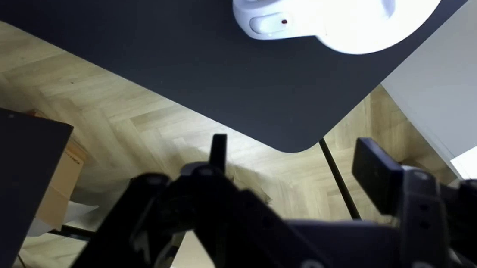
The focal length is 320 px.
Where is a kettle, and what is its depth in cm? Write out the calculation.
Location: (358, 4)
Endpoints: (232, 7), (436, 7)
Span in the image = 436 − 232 = 204 px
Actual span ≈ 17.8 cm
Distance from the camera = focal length × actual span / span in the image = 320 × 17.8 / 204 = 27.9 cm
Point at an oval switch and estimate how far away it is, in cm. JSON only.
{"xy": [268, 23], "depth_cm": 27.6}
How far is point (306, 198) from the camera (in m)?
1.933
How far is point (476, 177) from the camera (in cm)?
105.1
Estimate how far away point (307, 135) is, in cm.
59.5
